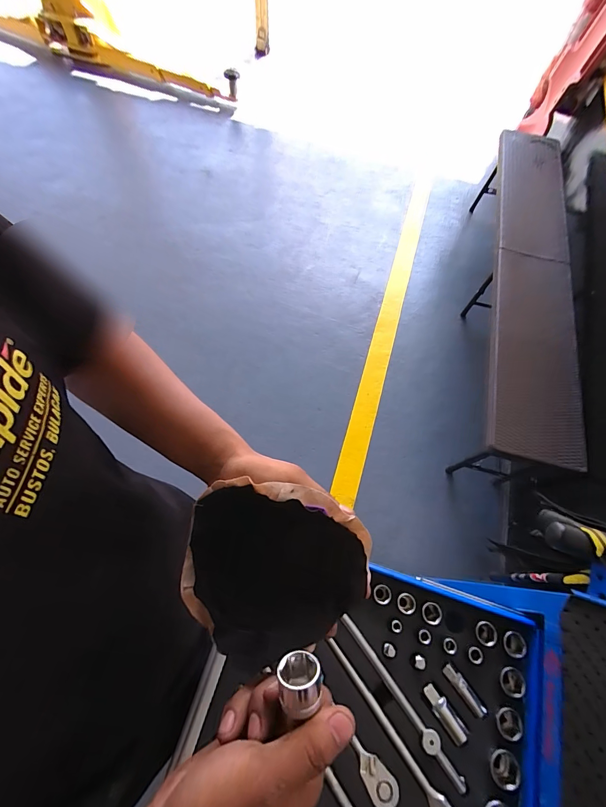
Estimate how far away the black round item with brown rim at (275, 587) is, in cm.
30.0
